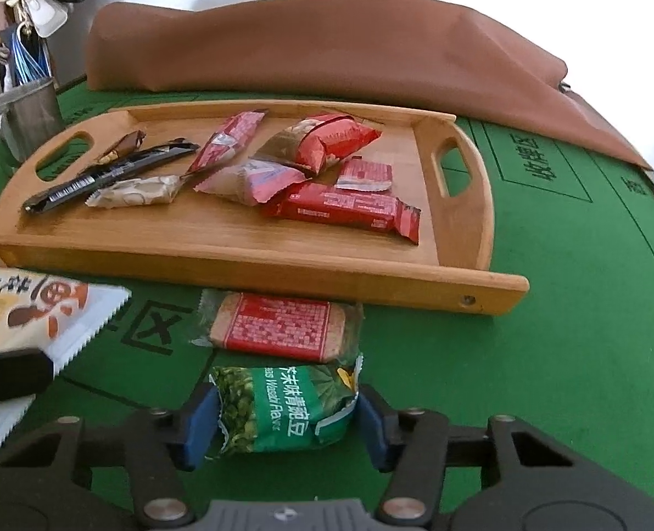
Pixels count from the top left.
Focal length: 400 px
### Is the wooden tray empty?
No, there are several wrapped items and a pen on it.

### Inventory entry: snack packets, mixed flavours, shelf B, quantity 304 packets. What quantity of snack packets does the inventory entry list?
The entry lists 304 packets.

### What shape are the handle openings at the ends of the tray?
They are rounded, elongated ovals.

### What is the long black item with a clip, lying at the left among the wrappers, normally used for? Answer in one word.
Writing

### I want to know how far the wooden tray @ 237,262 is from the camera. Report lengths in m.
approx. 0.200m

